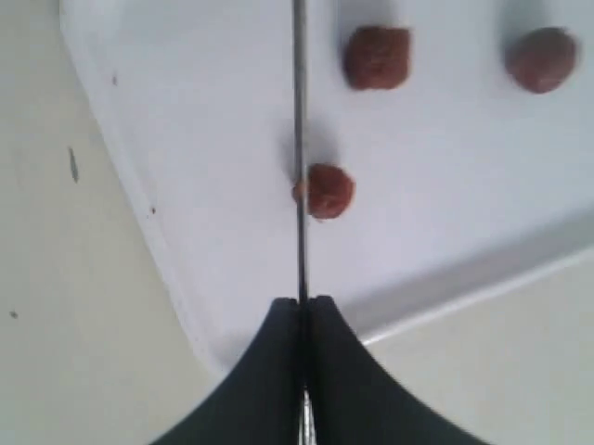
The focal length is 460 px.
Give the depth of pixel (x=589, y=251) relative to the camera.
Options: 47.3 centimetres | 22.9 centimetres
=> 22.9 centimetres
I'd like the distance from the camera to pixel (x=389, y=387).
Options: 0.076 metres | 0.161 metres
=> 0.076 metres
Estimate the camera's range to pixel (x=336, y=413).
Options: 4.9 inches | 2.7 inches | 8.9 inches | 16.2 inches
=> 2.7 inches
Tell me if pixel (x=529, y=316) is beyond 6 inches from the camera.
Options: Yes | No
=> Yes
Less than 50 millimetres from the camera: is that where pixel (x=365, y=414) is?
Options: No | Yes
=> No
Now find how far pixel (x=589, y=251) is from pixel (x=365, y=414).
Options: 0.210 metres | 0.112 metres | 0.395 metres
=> 0.210 metres
